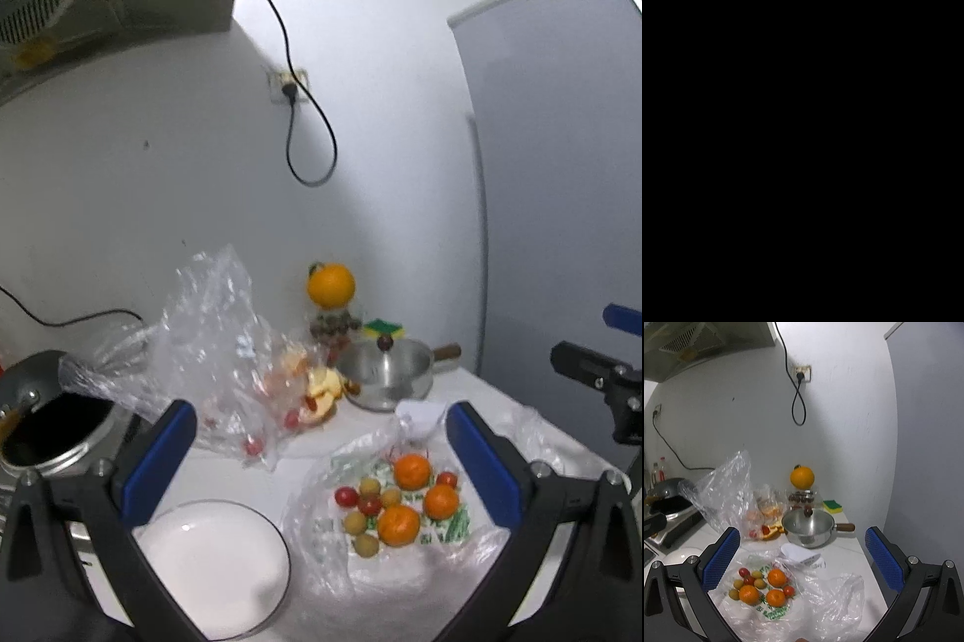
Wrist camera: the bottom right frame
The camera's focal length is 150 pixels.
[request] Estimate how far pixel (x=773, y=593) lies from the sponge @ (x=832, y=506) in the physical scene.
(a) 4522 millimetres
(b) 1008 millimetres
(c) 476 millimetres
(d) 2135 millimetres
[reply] c
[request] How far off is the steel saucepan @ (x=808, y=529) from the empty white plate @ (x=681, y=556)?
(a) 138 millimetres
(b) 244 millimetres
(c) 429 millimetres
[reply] c
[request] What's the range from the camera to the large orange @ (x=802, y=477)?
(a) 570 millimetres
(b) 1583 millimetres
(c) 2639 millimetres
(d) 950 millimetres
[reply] a
